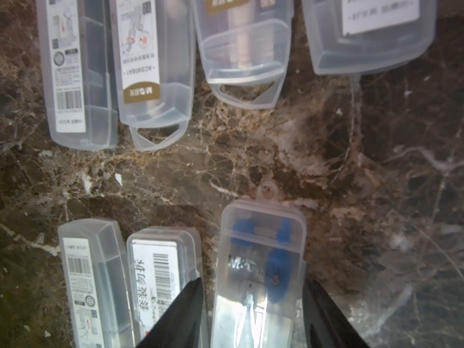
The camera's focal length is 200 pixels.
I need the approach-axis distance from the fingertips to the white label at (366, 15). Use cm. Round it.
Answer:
3 cm
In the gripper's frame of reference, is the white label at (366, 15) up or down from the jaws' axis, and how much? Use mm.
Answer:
Up: 106 mm
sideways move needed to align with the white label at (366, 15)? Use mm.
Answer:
Right: 42 mm
